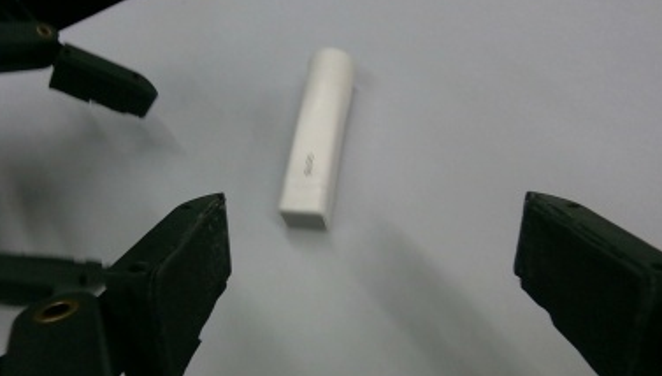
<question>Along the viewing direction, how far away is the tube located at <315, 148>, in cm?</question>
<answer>Around 16.5 cm.</answer>
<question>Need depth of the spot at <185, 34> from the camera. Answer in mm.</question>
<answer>The camera is 248 mm from the spot at <185, 34>.</answer>
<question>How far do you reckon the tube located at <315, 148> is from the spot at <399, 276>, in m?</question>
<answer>Roughly 0.064 m in a straight line.</answer>
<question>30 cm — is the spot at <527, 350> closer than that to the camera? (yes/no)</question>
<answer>Yes.</answer>
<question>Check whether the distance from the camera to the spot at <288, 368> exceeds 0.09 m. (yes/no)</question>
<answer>Yes.</answer>
